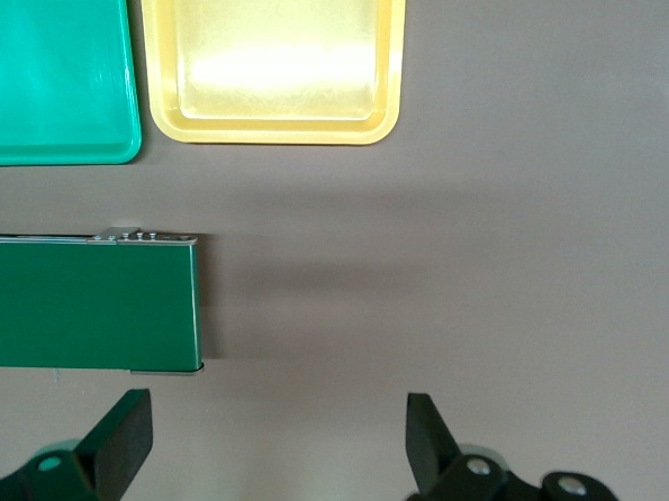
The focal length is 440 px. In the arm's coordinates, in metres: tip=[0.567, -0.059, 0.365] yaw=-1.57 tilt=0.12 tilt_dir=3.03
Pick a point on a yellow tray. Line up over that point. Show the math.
Yellow tray: at (262, 57)
Spot straight below the gripper: (303, 222)
Gap right in the image ≈ -0.042 m
Gap up in the image ≈ 0.184 m
Image right, in the arm's axes = (cos(yaw), sin(yaw)) = (cos(-1.57), sin(-1.57)) = (0.001, -1.000)
Image up, in the arm's axes = (-sin(yaw), cos(yaw)) = (1.000, 0.001)
Move = gap right × image right + gap up × image up = -0.042 × (0.001, -1.000) + 0.184 × (1.000, 0.001) = (0.184, 0.042) m
New position = tip + move = (0.567, -0.059) + (0.184, 0.042) = (0.751, -0.017) m
Length of the move = √(0.184² + 0.042²) = 0.189 m
Already lined up (within 0.02 m)? 0.189 ≥ 0.02, so no
